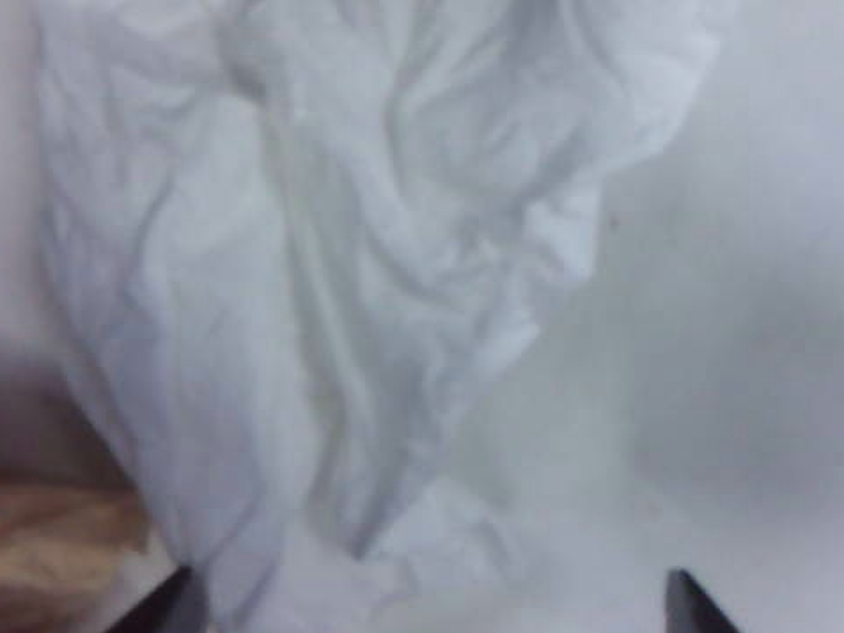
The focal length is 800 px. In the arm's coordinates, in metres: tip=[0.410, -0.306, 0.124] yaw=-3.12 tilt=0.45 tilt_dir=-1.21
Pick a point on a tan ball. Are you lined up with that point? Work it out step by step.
Tan ball: pixel (13, 555)
Spot straight below the gripper: (473, 497)
Error right in the picture ≈ -0.068 m
Error up in the picture ≈ -0.011 m
Picture right, in the arm's axes = (cos(yaw), sin(yaw)) = (cos(-3.12), sin(-3.12)) = (-1.000, -0.022)
Picture up, in the arm's axes = (-sin(yaw), cos(yaw)) = (0.022, -1.000)
Move = error right × picture right + error up × picture up = -0.068 × (-1.000, -0.022) + (-0.011) × (0.022, -1.000) = (0.068, 0.012) m
Goal = tip + move = (0.410, -0.306) + (0.068, 0.012) = (0.478, -0.294) m
Length of the move = √(0.068² + 0.012²) = 0.069 m
Lined up (within 0.02 m)? 0.069 ≥ 0.02, so no
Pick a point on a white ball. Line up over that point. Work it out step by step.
White ball: pixel (367, 217)
Spot straight below the gripper: (473, 497)
Error right in the picture ≈ -0.014 m
Error up in the picture ≈ 0.041 m
Picture right, in the arm's axes = (cos(yaw), sin(yaw)) = (cos(-3.12), sin(-3.12)) = (-1.000, -0.022)
Picture up, in the arm's axes = (-sin(yaw), cos(yaw)) = (0.022, -1.000)
Move = error right × picture right + error up × picture up = -0.014 × (-1.000, -0.022) + 0.041 × (0.022, -1.000) = (0.015, -0.041) m
Goal = tip + move = (0.410, -0.306) + (0.015, -0.041) = (0.425, -0.347) m
Length of the move = √(0.015² + (-0.041)²) = 0.044 m
Lined up before moving (within 0.02 m)? 0.044 ≥ 0.02, so no
